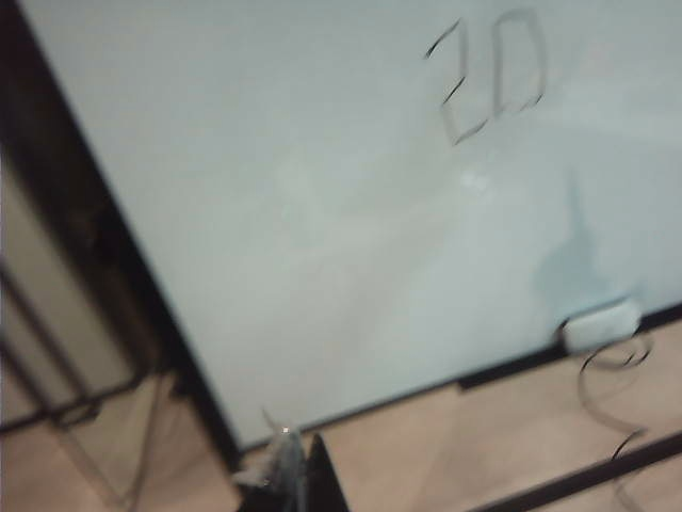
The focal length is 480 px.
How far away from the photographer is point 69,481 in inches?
73.65

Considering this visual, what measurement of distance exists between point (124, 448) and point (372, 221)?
176.7 centimetres

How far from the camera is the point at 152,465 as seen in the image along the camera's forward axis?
181.8 cm

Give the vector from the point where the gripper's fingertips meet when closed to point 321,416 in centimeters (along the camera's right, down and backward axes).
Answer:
(-3.9, 22.8, -71.3)

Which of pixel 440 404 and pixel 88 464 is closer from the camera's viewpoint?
pixel 440 404

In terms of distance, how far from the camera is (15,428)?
230.3 cm

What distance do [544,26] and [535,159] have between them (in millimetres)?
174

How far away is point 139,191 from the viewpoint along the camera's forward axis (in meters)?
0.617

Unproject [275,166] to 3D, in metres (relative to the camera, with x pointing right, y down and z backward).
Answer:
(-0.098, -0.119, -0.635)

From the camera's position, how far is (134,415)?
2132mm

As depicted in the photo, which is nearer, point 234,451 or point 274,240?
point 274,240

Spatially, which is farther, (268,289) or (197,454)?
(197,454)

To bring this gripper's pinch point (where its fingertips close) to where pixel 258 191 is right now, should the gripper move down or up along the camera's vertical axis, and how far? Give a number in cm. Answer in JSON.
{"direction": "up", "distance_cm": 12.5}

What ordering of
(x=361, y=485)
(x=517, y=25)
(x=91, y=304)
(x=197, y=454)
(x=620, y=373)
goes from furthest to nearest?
(x=91, y=304), (x=197, y=454), (x=620, y=373), (x=361, y=485), (x=517, y=25)

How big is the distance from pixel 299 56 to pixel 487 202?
332 mm

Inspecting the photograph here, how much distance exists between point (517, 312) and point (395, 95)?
40.6 cm

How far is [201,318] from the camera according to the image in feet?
2.295

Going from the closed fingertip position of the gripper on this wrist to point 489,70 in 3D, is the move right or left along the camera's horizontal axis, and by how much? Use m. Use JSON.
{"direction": "right", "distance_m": 0.193}

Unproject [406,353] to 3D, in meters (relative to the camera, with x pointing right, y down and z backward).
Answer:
(0.092, 0.158, -0.790)

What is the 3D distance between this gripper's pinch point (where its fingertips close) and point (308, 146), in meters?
0.570

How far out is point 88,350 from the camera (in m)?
2.265

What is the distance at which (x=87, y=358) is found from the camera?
2.281m

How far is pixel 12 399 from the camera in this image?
2306mm

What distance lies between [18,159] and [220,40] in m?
1.721

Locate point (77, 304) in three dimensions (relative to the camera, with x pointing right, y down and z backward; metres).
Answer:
(-1.215, 0.210, -2.166)

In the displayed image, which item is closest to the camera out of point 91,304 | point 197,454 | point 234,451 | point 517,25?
point 517,25

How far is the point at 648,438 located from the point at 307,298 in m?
1.226
